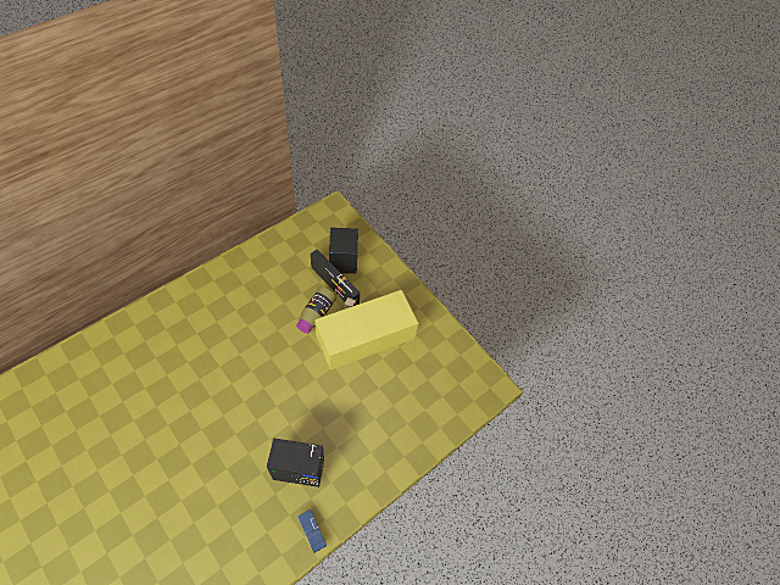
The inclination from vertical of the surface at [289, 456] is 90 deg.
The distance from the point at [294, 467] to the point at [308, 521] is 4.4 inches.
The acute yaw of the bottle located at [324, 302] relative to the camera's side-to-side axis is 62 deg.
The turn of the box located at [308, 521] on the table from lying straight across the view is 61 deg.
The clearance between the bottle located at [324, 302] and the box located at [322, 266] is 0.6 inches.
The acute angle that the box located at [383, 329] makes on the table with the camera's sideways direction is 24 deg.
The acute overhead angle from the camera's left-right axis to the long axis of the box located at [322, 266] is 47 deg.
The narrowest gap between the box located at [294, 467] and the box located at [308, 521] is 1.6 inches.
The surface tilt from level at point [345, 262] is 90 deg.
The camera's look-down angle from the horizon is 60 deg.
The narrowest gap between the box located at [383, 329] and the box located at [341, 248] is 4.1 inches.
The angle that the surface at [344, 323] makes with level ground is 0 deg.
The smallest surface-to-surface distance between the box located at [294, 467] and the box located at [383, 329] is 6.7 inches.
